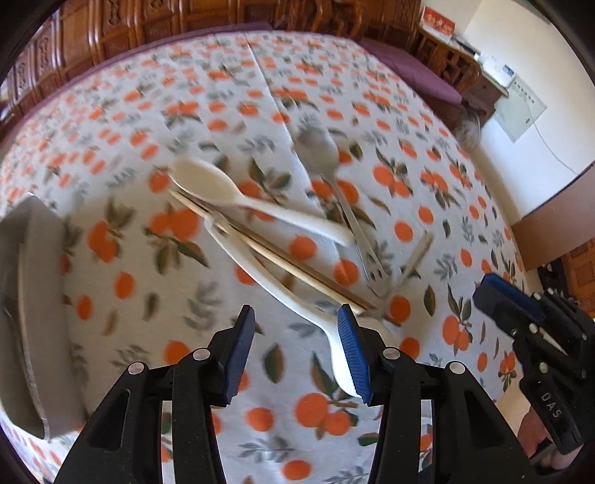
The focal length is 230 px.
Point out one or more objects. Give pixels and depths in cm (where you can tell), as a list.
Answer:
- grey tray (33,297)
- large white spoon (271,283): 15.6 cm
- metal spoon (319,145): 19.4 cm
- small white spoon (208,182): 16.4 cm

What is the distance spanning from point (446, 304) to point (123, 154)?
1.175 ft

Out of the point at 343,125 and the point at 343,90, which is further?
the point at 343,90

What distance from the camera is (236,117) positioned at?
212 millimetres

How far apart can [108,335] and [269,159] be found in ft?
0.665

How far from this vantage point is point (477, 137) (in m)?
1.081

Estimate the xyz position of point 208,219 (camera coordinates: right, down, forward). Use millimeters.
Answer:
(-68, -26, 164)

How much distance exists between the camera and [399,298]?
169mm

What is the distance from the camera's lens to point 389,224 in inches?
7.55

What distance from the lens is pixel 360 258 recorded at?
0.175 meters

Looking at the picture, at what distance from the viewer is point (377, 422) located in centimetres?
13.1

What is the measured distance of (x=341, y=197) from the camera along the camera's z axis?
0.189 meters

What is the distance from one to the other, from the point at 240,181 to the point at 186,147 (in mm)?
73

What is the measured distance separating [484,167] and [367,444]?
178.1 cm

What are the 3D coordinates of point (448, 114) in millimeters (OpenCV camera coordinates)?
(718, -661, 758)

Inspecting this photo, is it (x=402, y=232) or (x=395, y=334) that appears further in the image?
(x=402, y=232)

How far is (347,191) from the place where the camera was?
0.196 m

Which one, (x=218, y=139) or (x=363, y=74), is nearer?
(x=218, y=139)
